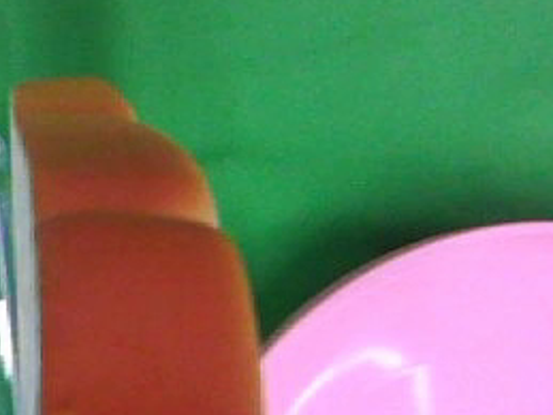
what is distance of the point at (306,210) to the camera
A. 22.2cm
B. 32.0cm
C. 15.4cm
B
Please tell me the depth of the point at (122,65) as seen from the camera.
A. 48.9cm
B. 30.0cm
B
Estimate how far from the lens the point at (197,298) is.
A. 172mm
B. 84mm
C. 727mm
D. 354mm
B
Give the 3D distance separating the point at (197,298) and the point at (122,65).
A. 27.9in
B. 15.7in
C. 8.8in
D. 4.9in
C
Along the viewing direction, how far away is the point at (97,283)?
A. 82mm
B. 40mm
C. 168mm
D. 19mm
A
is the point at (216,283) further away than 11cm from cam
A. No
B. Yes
A
